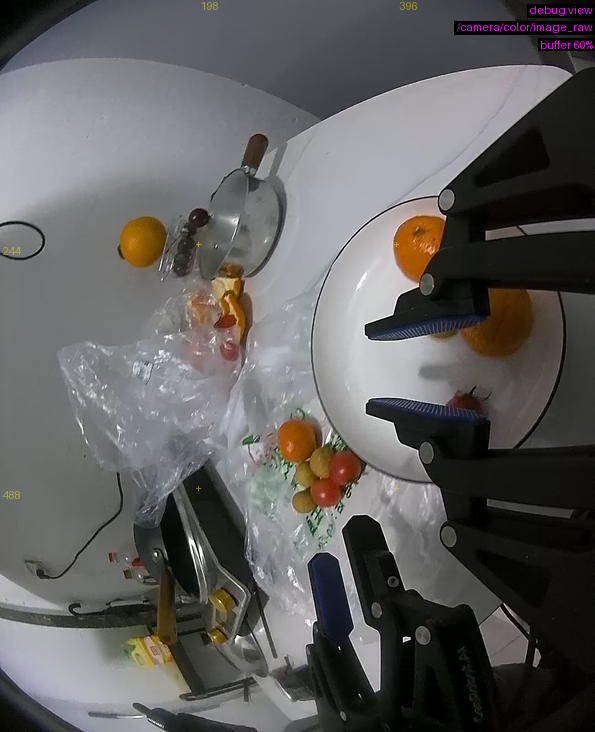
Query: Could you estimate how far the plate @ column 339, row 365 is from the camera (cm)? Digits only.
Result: 21.8
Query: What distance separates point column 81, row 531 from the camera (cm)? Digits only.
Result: 55.4
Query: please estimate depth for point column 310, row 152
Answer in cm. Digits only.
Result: 28.9
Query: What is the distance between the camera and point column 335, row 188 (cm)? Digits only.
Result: 25.5
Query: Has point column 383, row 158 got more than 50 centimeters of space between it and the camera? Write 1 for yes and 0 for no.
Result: 0
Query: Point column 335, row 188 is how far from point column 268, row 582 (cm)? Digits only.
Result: 44.1
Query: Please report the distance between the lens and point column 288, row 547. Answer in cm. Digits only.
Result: 29.5
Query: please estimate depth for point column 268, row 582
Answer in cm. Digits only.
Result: 25.4
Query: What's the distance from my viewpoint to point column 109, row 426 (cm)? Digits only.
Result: 30.8
